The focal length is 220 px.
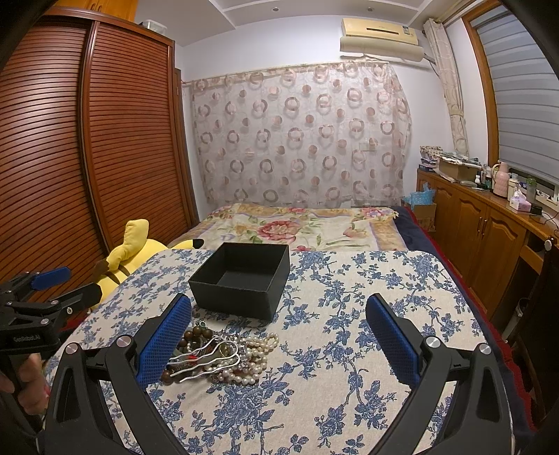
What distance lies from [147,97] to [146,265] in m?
1.08

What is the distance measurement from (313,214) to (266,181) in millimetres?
948

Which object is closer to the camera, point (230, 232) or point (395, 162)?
point (230, 232)

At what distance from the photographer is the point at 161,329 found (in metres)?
0.08

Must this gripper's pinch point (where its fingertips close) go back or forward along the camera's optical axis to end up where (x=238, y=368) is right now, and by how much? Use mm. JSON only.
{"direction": "forward", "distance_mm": 82}

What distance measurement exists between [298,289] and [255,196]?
205.8 cm

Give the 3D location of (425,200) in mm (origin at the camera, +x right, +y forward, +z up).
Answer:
(1314, 1583, 321)

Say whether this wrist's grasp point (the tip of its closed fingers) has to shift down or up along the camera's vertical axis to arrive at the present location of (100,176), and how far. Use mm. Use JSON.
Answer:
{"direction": "up", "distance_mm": 306}

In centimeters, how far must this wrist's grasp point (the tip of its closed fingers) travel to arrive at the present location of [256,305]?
16.5

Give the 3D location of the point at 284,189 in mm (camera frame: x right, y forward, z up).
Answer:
(68, 2240, 493)

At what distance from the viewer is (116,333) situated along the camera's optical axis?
0.863ft

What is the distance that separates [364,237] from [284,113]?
153.8cm

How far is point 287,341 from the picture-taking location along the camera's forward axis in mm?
256

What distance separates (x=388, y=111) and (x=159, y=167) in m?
2.07

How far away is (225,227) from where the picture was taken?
1337mm

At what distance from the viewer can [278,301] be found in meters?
0.33

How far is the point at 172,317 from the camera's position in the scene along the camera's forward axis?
0.09 metres

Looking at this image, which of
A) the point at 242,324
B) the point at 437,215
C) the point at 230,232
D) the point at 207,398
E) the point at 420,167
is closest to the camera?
the point at 207,398

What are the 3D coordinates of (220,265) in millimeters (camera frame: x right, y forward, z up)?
(-109, 394, -55)

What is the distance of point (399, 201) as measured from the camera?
2.00m

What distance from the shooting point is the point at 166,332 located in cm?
7.9

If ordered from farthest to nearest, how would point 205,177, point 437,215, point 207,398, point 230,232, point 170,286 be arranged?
point 205,177 → point 437,215 → point 230,232 → point 170,286 → point 207,398

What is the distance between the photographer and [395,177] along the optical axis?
75.91 inches

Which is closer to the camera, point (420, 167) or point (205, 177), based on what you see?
point (420, 167)

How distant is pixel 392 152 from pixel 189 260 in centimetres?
212.7

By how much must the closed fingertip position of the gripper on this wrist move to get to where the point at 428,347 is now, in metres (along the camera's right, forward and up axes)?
(0.054, -0.072, -0.004)
